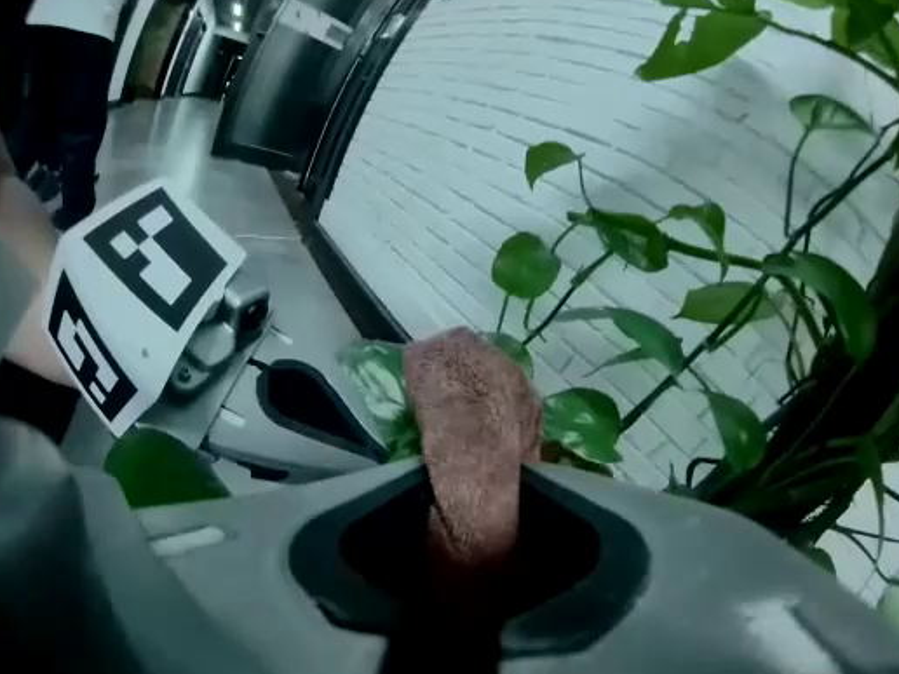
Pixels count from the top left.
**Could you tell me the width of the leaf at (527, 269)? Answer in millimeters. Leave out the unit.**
44

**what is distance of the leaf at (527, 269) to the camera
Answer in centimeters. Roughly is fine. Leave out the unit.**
18

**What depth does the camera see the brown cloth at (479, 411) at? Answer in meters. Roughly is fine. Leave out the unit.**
0.09

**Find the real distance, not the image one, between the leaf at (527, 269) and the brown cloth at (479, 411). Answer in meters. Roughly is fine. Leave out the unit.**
0.11

